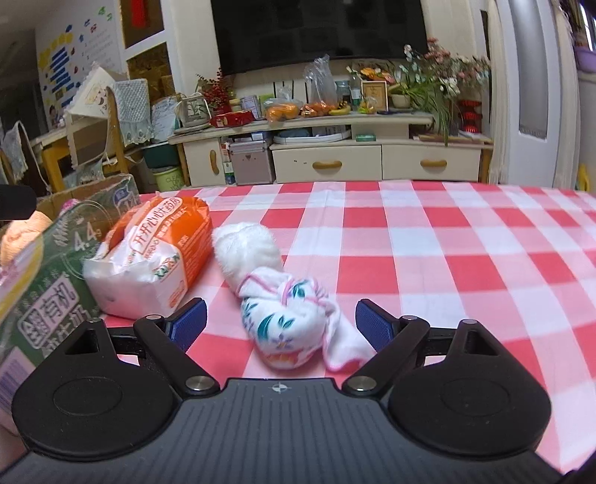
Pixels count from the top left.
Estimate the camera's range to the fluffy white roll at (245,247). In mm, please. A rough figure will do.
Around 206 millimeters
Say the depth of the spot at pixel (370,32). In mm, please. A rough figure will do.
Around 1159 millimeters
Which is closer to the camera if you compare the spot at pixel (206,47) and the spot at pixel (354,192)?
The spot at pixel (354,192)
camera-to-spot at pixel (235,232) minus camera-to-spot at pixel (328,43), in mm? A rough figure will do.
Around -1027 millimeters
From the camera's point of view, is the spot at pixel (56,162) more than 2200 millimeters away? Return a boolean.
False
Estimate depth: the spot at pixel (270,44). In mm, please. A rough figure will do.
Around 1310 millimeters
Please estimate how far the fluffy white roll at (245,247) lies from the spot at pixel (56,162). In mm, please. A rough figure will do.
Around 1795 millimeters
